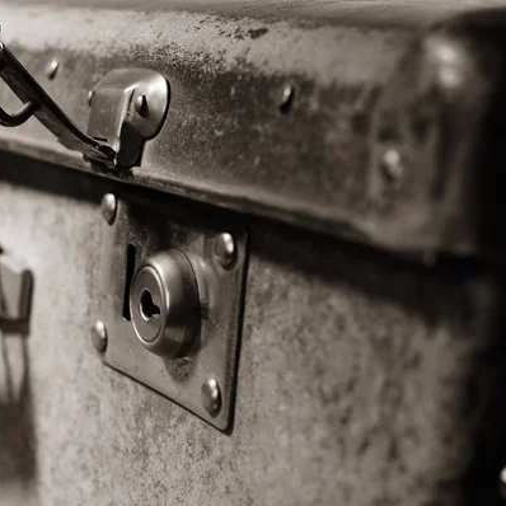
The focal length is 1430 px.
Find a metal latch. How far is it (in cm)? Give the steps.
Location: (173, 300)
Edges: (145, 198), (209, 422)
Span in the image = √((209 − 145)² + (422 − 198)²) = 233 px
True span ≈ 4.8 cm
Depth = focal length × true span ÷ span in the image = 1430 × 4.8 ÷ 233 = 29.5 cm
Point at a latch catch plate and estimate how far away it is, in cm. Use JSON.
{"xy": [108, 113], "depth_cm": 31.0}
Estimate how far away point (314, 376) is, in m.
0.271
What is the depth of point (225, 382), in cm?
28.9
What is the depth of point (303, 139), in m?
0.264
